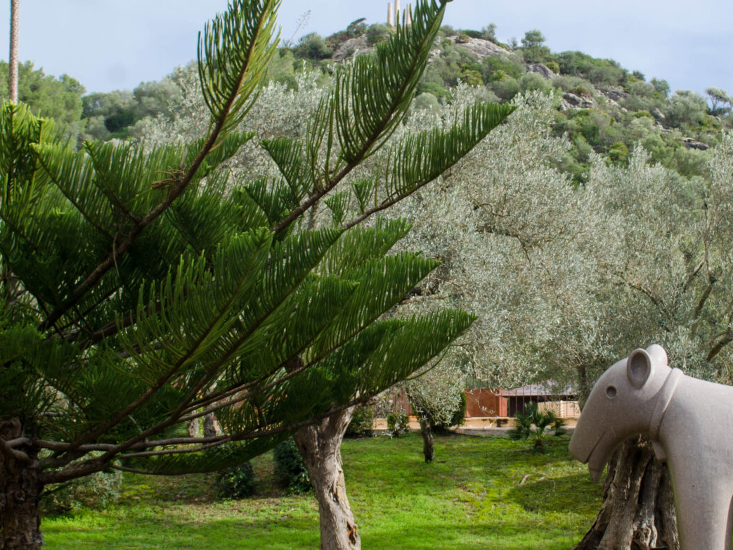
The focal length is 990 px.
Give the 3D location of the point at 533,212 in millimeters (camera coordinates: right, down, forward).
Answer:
(2590, -976, 15265)

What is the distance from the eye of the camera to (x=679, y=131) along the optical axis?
228 feet

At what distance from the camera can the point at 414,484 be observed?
21001 millimetres

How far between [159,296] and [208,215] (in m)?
0.47

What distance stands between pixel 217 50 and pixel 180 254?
1.04 m

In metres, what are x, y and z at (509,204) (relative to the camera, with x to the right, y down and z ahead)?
(2.19, -1.09, 15.14)

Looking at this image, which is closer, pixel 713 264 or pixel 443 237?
pixel 443 237

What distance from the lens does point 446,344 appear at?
518 cm

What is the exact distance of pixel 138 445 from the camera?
505 centimetres

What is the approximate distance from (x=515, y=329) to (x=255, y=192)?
934 centimetres

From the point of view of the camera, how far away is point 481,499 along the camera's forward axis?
65.7 feet

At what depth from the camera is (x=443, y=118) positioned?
13649 millimetres

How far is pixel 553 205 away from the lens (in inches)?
614

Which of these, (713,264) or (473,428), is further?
(473,428)

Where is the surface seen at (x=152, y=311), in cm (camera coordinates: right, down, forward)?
(-94, 16, 432)

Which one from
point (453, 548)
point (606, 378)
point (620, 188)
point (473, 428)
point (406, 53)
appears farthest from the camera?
point (473, 428)

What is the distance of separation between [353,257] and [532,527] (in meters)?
14.4

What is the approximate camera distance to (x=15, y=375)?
4.63m

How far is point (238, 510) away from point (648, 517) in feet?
27.8

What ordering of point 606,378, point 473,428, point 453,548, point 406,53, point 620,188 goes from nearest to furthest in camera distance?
1. point 406,53
2. point 606,378
3. point 453,548
4. point 620,188
5. point 473,428

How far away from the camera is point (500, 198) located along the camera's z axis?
49.2 ft

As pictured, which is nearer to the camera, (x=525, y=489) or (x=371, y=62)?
(x=371, y=62)

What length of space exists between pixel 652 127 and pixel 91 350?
63.6m
